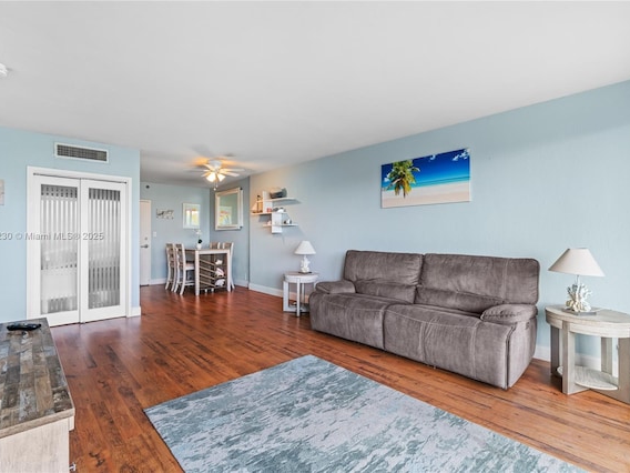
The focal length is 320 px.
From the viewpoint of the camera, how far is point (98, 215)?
4.49 m

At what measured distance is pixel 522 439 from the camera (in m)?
1.88

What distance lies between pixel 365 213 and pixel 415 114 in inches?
63.5

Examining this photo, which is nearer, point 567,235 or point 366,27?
point 366,27

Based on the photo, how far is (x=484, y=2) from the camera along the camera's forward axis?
1.72m

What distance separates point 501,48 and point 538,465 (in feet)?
8.13

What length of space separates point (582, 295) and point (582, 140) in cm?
137

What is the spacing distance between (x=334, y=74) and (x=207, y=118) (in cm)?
159

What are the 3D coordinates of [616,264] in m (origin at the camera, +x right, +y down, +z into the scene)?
(2.50, 0.23, 2.66)

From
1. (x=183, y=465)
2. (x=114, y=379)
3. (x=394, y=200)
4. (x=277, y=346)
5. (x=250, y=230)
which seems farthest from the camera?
(x=250, y=230)

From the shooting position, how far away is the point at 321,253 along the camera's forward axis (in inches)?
210

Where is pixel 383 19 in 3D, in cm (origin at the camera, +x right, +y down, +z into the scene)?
(39, -125, 186)

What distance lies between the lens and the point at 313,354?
3.22 metres

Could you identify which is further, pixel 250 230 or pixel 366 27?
pixel 250 230

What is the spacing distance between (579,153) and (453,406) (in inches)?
95.9

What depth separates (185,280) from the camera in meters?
7.03

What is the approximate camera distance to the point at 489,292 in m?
3.14

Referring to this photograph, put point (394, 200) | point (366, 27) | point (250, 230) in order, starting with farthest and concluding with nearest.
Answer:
point (250, 230) > point (394, 200) > point (366, 27)

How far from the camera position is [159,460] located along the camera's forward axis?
169cm

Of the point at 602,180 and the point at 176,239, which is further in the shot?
the point at 176,239

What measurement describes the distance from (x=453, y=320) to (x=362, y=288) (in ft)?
4.90

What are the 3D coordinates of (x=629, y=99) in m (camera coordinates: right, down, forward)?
(2.55, -1.11, 2.60)

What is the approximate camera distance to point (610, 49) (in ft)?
7.09
